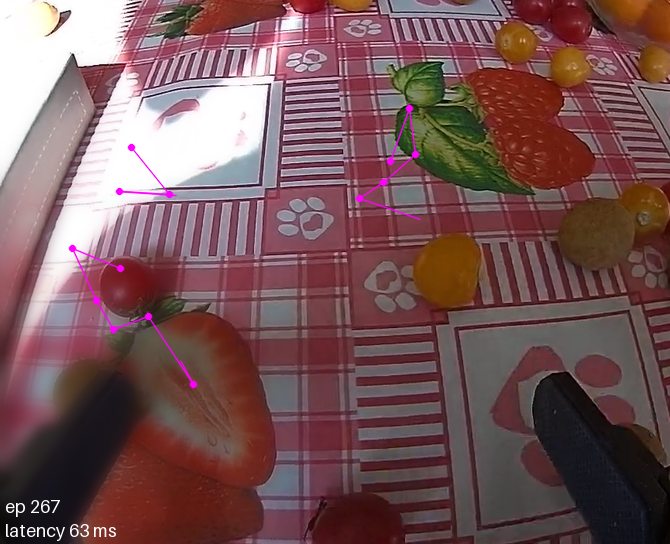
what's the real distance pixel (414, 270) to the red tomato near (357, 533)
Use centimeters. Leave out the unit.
7.8
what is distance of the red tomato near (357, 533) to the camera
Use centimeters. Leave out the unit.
10.2
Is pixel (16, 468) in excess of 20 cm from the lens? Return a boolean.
False
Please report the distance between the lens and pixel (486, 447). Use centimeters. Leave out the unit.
12.6
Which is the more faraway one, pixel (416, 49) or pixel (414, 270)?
pixel (416, 49)
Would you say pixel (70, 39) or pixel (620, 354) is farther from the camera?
pixel (70, 39)
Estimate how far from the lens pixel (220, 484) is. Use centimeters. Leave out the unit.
12.4
